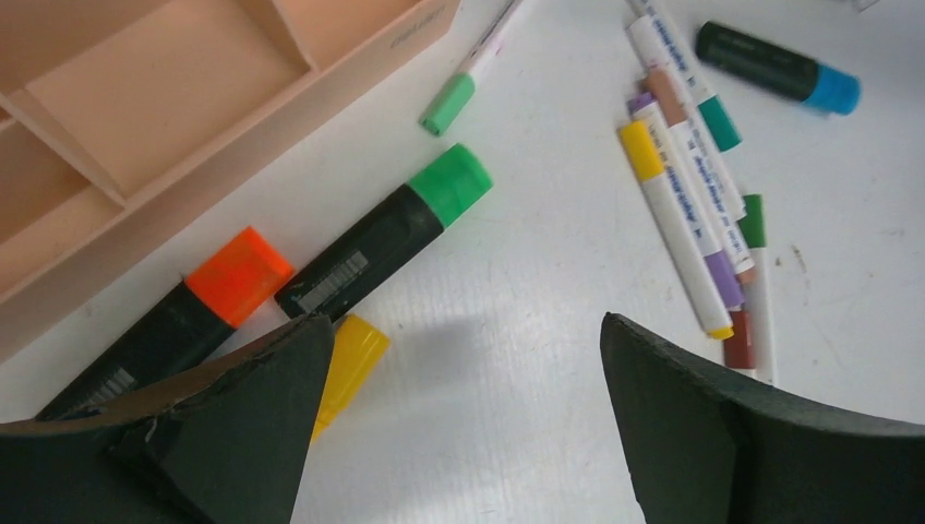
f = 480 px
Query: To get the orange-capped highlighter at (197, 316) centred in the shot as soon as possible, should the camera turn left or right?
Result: left
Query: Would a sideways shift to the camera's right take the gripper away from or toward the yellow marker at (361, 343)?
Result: away from
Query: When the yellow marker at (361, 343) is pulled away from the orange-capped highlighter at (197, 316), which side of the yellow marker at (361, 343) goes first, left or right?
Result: right
